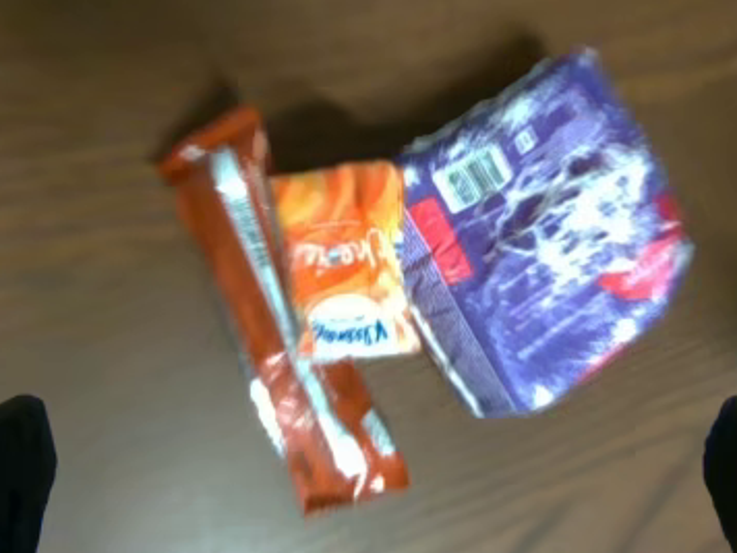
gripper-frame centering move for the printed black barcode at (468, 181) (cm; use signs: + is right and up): (3.9, -4.5)
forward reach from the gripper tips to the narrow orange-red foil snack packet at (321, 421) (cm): 13.5
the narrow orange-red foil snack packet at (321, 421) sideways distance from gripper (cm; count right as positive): -2.1
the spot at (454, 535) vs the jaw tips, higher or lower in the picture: lower
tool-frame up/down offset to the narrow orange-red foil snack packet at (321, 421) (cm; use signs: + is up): -13.1
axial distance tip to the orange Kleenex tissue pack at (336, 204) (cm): 15.7
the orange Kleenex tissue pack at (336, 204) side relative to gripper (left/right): left
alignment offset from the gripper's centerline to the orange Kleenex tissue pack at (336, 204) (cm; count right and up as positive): (-1.4, -4.3)
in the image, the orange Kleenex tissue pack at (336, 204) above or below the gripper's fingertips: above
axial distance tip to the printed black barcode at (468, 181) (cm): 18.1
